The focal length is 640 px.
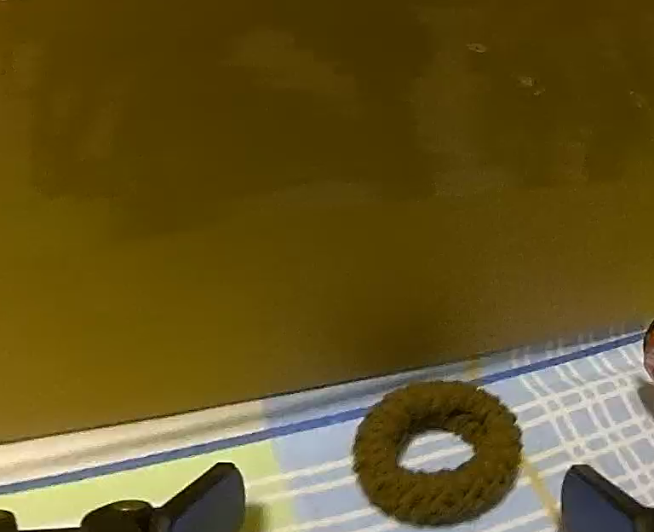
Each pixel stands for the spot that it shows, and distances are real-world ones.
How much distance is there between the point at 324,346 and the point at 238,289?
0.035m

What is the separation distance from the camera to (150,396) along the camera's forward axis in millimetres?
174

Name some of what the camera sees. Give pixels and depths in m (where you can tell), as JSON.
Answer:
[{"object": "table", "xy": [68, 490], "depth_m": 0.163}, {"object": "brown knitted ring", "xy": [437, 453]}, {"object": "big open cardboard box", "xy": [336, 163], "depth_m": 0.137}]

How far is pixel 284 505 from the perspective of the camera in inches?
6.39

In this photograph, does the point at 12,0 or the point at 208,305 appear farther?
the point at 208,305

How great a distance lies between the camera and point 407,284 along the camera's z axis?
16.8 centimetres

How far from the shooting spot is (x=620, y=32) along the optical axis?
0.128 meters

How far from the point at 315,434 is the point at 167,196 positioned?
0.085 meters

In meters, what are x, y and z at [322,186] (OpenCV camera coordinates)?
(-0.001, -0.018, 0.141)

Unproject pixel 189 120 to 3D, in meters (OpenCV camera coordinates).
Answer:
(-0.028, -0.029, 0.122)

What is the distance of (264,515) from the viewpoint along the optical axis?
0.526 feet

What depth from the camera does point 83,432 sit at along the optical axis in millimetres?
178

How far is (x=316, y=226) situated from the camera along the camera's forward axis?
5.82 inches

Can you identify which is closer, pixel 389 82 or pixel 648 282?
pixel 389 82

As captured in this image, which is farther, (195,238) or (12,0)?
(195,238)

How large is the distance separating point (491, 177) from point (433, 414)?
70 millimetres

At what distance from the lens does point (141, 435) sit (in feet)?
0.585

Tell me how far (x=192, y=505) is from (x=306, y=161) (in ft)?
0.244
